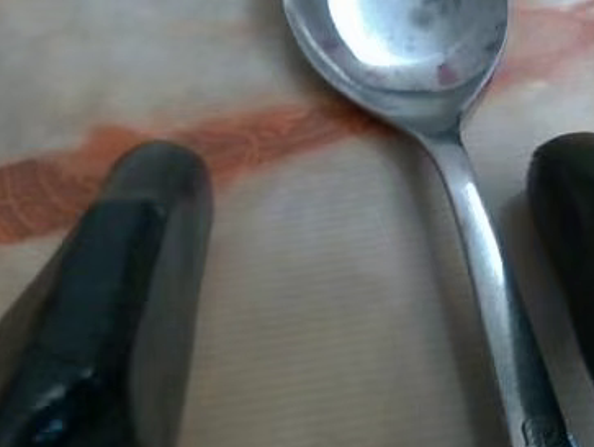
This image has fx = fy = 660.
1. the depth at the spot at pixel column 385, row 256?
9.8 cm
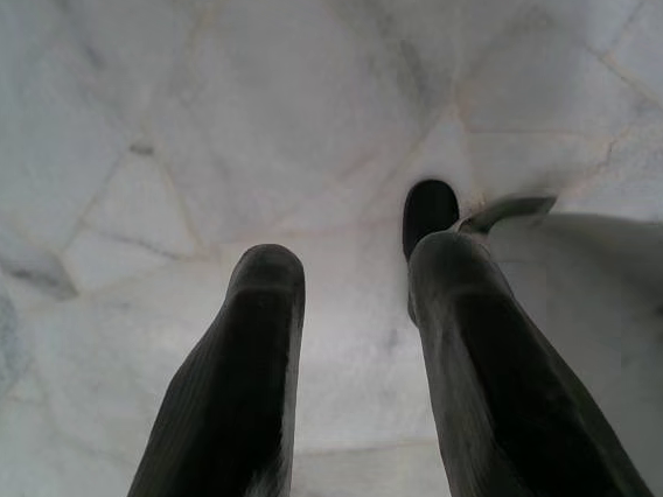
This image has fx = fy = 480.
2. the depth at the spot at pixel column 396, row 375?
64.4 cm
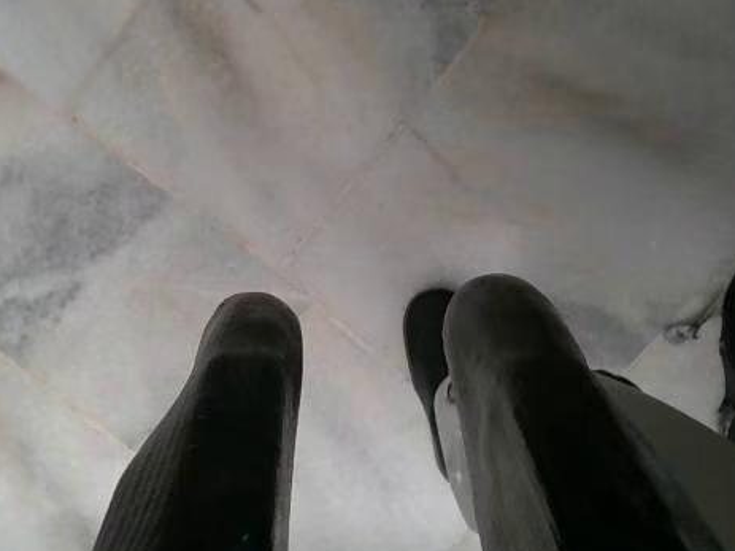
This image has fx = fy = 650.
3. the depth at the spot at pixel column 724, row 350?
63.0 cm
